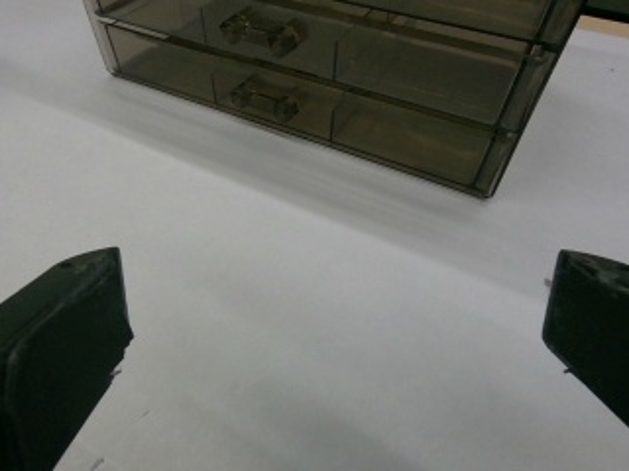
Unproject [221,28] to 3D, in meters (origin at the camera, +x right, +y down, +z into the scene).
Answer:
(-0.044, -0.098, 0.200)

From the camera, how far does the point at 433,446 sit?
12.9cm

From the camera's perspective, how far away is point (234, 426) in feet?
0.426

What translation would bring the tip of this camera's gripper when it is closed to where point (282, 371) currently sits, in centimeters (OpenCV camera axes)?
(-1.5, 3.9, 2.9)

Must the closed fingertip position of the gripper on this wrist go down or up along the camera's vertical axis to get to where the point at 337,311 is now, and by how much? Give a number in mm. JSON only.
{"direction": "down", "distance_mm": 21}

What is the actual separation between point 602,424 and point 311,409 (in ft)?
0.295

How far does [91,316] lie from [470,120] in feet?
0.521

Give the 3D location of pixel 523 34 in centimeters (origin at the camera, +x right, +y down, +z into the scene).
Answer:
(7.1, -6.9, 14.8)

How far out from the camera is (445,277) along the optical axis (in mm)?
170

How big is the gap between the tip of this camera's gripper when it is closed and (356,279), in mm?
57

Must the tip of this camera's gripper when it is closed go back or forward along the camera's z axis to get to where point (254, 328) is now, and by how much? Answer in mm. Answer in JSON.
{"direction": "forward", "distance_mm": 39}

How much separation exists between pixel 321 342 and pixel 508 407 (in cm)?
6.3

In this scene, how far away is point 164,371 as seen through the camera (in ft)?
0.459

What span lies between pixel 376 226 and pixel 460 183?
0.046 m

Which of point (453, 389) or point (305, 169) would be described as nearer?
point (453, 389)

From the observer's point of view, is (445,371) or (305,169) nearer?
(445,371)

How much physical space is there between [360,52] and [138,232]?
0.395ft

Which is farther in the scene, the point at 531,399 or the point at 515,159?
the point at 515,159

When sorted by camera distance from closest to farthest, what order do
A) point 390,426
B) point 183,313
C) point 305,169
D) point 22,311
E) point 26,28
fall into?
point 22,311, point 390,426, point 183,313, point 305,169, point 26,28

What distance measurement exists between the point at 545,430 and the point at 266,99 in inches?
7.00

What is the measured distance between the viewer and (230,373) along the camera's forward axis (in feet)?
0.461

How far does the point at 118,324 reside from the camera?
0.078 meters

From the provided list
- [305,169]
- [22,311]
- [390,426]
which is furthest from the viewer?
[305,169]

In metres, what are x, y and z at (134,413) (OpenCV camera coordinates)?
(-0.056, 0.056, 0.131)

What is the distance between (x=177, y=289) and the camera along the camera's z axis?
16.1cm

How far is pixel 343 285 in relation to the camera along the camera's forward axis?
0.166 meters

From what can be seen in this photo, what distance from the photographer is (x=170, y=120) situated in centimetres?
23.1
